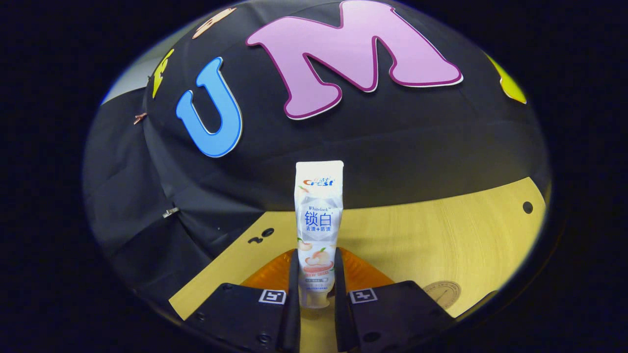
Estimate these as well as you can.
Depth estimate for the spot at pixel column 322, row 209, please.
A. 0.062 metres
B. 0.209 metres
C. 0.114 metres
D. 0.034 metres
C.
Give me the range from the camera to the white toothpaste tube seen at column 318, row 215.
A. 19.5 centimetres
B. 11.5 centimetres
B.
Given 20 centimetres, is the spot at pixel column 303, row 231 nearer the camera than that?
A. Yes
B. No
A.
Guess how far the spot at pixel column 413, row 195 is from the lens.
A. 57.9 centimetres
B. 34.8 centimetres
B.
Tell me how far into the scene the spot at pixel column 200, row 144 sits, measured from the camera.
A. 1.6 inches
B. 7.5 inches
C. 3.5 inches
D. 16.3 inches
D.
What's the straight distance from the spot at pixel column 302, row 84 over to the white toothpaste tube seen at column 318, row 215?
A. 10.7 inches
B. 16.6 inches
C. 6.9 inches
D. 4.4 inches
A.
